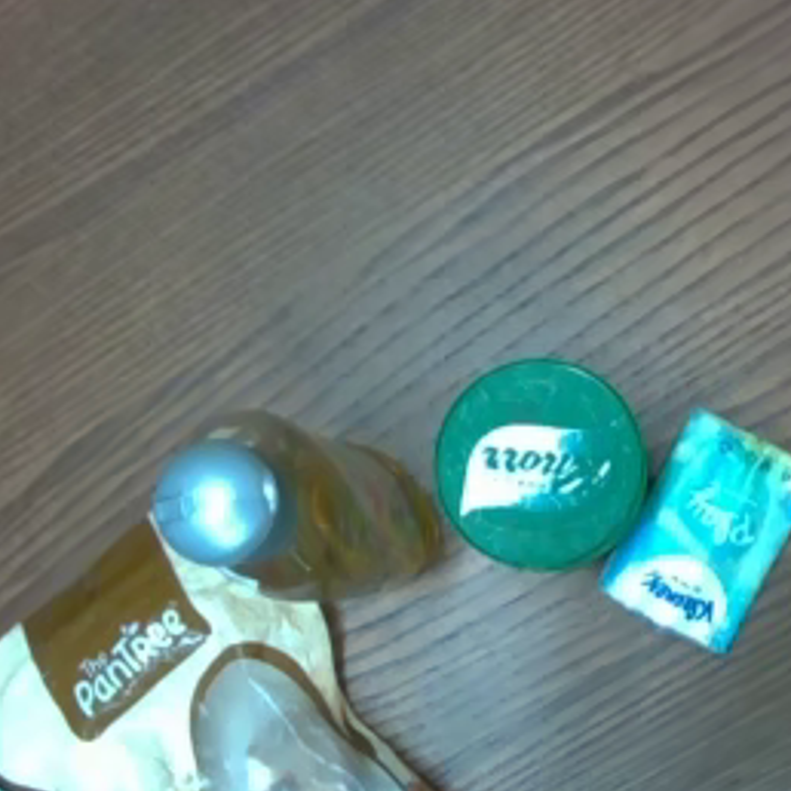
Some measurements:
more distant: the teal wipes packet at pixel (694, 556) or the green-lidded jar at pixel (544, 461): teal wipes packet
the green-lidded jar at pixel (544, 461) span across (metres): 0.06
